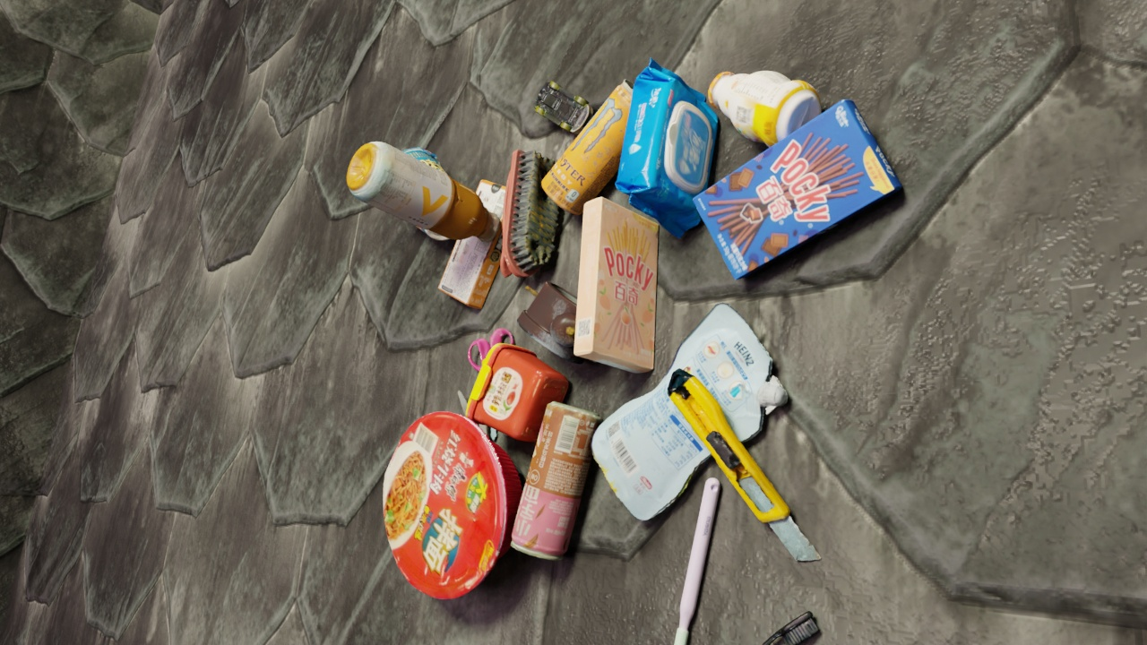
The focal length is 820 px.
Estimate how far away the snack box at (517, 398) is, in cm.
87.3
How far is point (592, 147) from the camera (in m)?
0.861
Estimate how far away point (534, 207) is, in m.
0.920
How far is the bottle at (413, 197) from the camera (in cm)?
93.5
